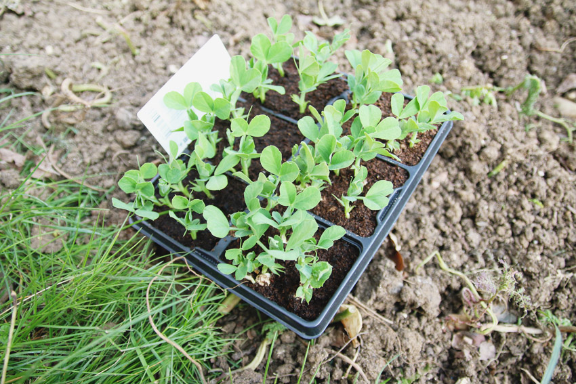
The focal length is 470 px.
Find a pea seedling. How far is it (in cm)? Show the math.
Location: (316, 64)
Opposite edges: (299, 111), (346, 29)
Apparent span = √((346 − 299)² + (111 − 29)²) = 95 px
Real span ≈ 6.9 cm
Distance from the camera = focal length × real span ÷ apparent span = 470 × 6.9 ÷ 95 = 34.1 cm
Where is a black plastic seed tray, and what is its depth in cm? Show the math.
Location: (358, 241)
Opposite edges: (214, 282), (450, 127)
Apparent span = √((450 − 214)² + (282 − 127)²) = 282 px
Real span ≈ 19.1 cm
Distance from the camera = focal length × real span ÷ apparent span = 470 × 19.1 ÷ 282 = 31.8 cm
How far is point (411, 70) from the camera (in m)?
0.448
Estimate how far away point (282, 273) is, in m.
0.308
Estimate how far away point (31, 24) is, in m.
0.468
